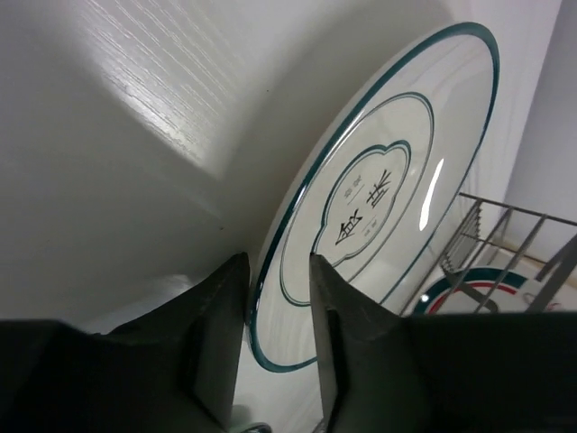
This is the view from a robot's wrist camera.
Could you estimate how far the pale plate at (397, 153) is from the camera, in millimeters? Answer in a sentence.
In this image, the depth of the pale plate at (397, 153) is roughly 204 millimeters.
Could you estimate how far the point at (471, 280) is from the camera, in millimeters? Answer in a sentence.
In this image, the depth of the point at (471, 280) is roughly 462 millimeters.
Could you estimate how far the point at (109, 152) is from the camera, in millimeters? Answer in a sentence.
In this image, the depth of the point at (109, 152) is roughly 87 millimeters.
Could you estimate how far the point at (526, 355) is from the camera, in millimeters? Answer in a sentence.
In this image, the depth of the point at (526, 355) is roughly 32 millimeters.
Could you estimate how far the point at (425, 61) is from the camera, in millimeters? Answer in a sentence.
In this image, the depth of the point at (425, 61) is roughly 171 millimeters.
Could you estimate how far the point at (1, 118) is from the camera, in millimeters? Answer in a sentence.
In this image, the depth of the point at (1, 118) is roughly 69 millimeters.
